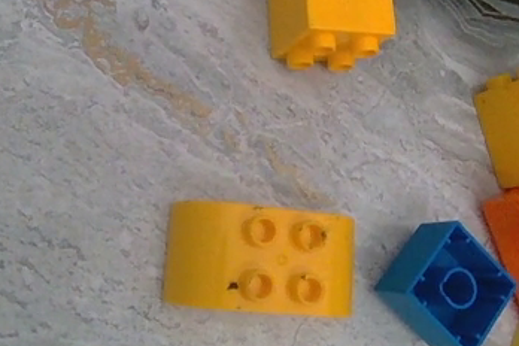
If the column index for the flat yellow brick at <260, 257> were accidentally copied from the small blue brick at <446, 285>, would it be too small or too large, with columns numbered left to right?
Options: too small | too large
too large
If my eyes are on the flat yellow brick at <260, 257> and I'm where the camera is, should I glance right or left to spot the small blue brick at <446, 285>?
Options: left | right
right
